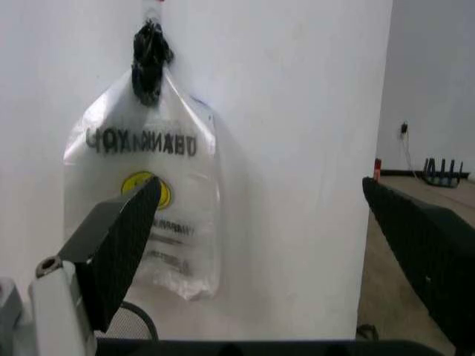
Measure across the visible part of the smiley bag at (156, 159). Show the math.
Physical span ≈ 29.0 cm
Edges: (64, 161), (215, 159)
Span in pixels = √((215 - 64)² + (161 - 159)²) = 151 px
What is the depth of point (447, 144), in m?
2.552
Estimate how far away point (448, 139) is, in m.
2.545
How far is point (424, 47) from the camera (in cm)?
240.8
